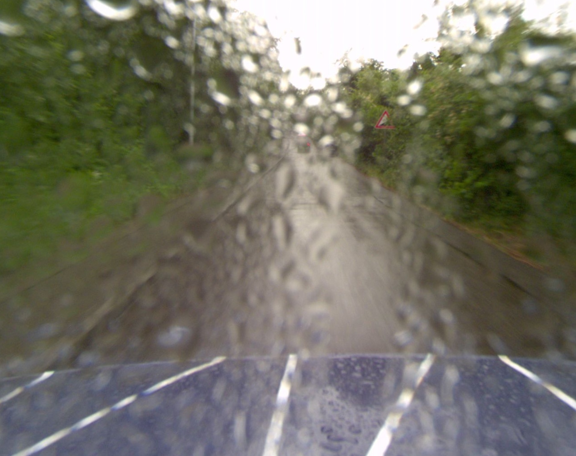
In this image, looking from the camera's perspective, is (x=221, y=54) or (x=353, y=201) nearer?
(x=353, y=201)

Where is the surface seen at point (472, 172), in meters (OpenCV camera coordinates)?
(3.50, -1.07, 7.61)

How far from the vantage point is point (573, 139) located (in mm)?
4713

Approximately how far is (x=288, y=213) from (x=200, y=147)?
7433 millimetres

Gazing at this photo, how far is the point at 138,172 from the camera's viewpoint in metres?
9.44

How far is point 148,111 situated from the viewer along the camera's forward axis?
13085mm

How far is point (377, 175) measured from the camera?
1694 centimetres

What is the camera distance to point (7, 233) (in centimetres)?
521

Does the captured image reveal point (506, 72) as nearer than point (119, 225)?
Yes

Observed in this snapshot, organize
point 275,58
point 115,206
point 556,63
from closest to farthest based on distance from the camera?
1. point 556,63
2. point 115,206
3. point 275,58

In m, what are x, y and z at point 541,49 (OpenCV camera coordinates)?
(3.52, -2.45, 5.25)

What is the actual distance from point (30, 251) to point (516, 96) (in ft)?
19.9

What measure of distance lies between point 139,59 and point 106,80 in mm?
1304

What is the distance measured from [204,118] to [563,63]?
621 inches

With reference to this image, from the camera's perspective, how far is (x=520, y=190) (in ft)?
22.2

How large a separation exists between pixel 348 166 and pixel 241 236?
18464 mm

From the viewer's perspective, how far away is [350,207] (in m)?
10.8

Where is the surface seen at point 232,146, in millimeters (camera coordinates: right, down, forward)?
(-3003, -4441, 21684)

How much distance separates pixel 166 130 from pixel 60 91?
6729 millimetres

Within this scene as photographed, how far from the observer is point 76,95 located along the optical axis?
8.55m

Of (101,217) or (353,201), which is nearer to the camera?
(101,217)

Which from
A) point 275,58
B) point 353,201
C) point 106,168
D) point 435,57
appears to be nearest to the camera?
point 106,168

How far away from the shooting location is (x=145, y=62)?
457 inches
